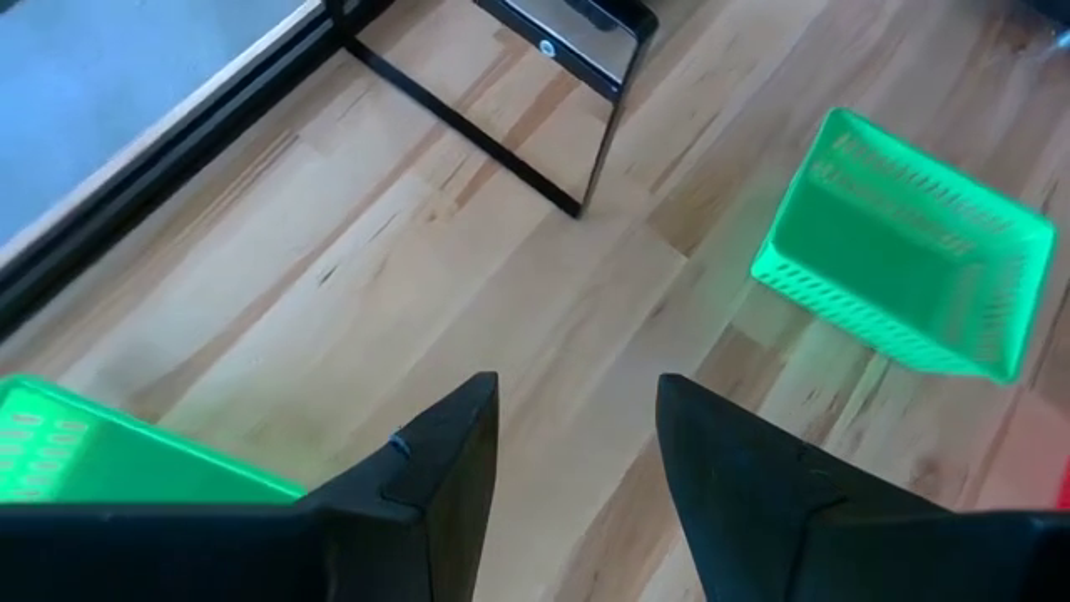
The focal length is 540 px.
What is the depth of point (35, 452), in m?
0.26
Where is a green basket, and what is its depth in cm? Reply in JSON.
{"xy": [905, 251], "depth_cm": 36.8}
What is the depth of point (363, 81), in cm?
36.4
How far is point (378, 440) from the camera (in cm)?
30.4
